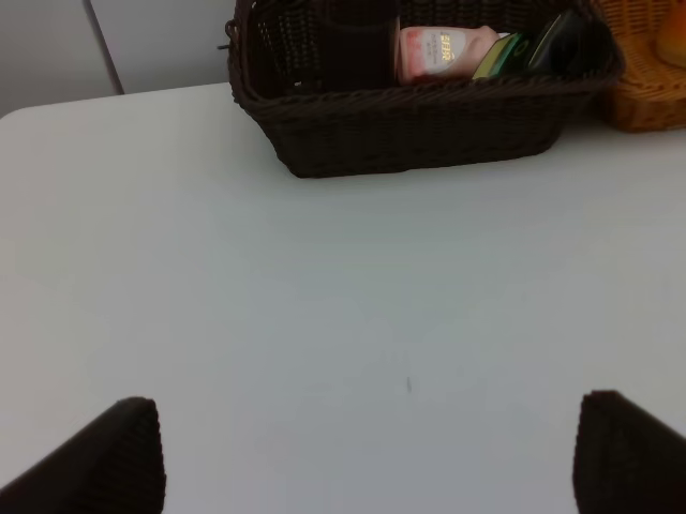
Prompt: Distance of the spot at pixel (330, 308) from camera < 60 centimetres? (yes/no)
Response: Yes.

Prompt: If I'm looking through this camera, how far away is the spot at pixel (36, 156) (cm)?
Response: It's 49.4 centimetres away.

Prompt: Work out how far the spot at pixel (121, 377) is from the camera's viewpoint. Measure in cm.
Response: Somewhere near 36.5 centimetres.

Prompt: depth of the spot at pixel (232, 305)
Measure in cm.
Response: Approximately 39.5 centimetres.

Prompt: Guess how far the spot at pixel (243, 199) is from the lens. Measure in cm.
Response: The camera is 45.6 centimetres from the spot at pixel (243, 199).

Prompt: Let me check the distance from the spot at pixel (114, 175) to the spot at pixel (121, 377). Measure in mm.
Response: roughly 174 millimetres

